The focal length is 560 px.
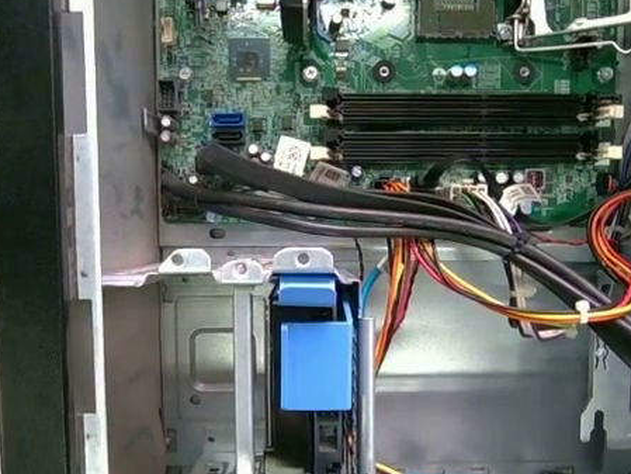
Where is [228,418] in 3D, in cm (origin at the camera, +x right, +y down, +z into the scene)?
(-5.0, 10.5, 31.3)

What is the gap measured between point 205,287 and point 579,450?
0.784 feet

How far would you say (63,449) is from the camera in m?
0.142

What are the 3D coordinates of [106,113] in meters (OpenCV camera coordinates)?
(-0.083, -0.049, 0.222)

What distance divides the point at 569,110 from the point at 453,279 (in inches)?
5.03

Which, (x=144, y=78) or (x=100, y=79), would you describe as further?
(x=144, y=78)

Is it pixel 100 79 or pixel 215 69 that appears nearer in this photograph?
pixel 100 79

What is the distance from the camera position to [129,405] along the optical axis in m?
0.243

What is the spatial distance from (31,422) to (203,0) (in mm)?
232

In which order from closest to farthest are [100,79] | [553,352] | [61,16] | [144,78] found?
1. [61,16]
2. [100,79]
3. [144,78]
4. [553,352]

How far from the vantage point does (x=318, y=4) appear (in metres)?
0.290

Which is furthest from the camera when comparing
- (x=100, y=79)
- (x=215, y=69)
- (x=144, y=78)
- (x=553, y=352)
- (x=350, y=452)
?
(x=553, y=352)

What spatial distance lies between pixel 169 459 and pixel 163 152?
17.2cm

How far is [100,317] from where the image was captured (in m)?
0.151

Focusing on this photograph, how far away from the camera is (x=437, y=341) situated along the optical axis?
1.047 ft

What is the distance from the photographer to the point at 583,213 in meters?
0.300

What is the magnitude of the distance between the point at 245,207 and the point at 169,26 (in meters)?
0.125

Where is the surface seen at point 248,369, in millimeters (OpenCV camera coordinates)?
(-20, 40, 164)

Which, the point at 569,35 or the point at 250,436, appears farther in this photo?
the point at 569,35

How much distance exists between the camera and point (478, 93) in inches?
11.83

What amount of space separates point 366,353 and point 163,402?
0.593 feet

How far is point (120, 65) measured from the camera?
241 mm

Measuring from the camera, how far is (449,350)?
0.319m
